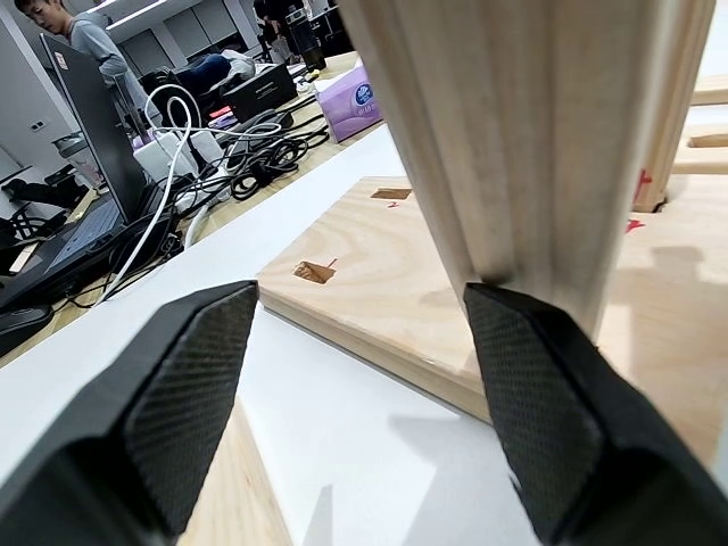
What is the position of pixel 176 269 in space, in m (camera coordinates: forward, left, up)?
(0.414, 0.221, 0.015)

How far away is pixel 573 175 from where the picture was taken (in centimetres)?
6.2

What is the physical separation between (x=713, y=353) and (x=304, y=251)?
0.20m

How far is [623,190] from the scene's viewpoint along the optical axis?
61mm

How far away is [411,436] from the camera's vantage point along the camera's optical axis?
0.15 meters

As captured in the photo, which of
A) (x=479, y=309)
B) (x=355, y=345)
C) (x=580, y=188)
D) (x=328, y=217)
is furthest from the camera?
(x=328, y=217)

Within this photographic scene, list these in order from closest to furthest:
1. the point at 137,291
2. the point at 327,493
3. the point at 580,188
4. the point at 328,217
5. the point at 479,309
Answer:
the point at 580,188 → the point at 479,309 → the point at 327,493 → the point at 328,217 → the point at 137,291

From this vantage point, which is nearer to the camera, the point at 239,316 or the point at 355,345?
the point at 239,316

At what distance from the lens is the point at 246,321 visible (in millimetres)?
91

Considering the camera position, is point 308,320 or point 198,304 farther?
point 308,320

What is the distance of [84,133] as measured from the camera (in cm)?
43.5

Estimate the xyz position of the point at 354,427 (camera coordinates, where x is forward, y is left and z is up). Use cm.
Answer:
(16.6, 0.3, -7.1)

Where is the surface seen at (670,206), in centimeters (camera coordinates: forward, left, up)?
(15.7, -14.2, 3.4)

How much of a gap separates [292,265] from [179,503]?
0.570ft

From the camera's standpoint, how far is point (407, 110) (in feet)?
0.22

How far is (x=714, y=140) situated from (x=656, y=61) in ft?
0.72

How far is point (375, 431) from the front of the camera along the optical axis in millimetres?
160

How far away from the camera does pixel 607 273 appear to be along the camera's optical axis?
0.08 m

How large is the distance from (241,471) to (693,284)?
20.4 centimetres

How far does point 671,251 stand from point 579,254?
100mm

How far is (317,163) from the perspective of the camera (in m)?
0.54

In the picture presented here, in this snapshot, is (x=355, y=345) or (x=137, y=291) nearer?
(x=355, y=345)

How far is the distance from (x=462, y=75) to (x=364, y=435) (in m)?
0.15
